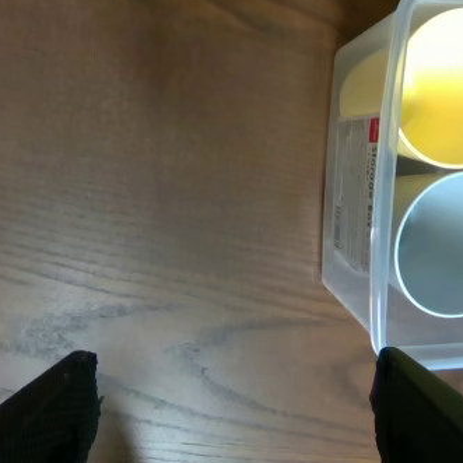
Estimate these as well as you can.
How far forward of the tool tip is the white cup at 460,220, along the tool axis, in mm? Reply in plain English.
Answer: The white cup at 460,220 lies ahead of the gripper tips, along the gripper axis, by 170 millimeters.
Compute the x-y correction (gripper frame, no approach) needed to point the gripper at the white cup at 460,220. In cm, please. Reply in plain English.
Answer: The in-plane displacement from the gripper axis to the white cup at 460,220 amounts to 14.0 centimeters to the right and 5.1 centimeters down.
